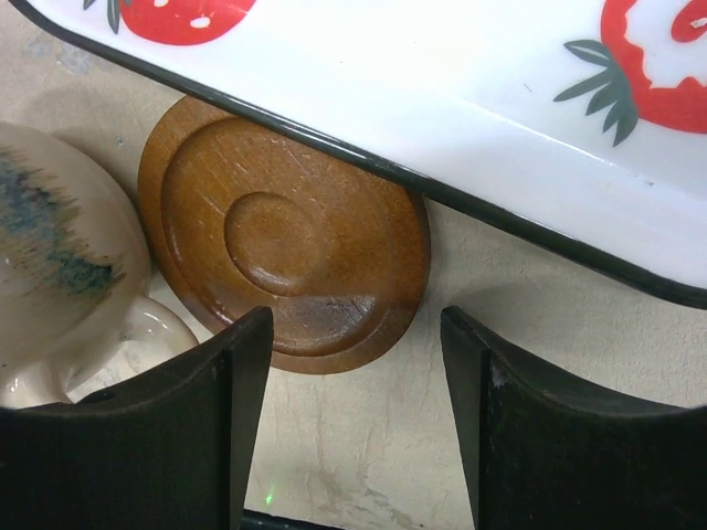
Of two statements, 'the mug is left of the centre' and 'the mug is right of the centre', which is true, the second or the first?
the first
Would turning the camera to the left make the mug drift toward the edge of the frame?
no
